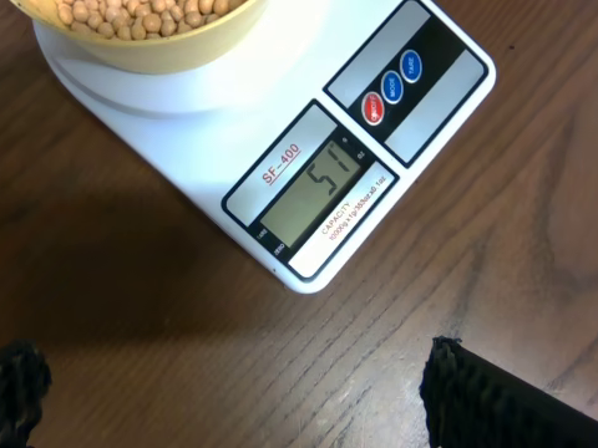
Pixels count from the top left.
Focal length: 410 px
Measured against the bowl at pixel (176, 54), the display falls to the right in the image.
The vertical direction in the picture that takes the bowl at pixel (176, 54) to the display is down.
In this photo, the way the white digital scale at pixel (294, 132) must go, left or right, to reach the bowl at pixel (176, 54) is left.
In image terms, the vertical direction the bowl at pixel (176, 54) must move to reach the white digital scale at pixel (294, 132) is down.
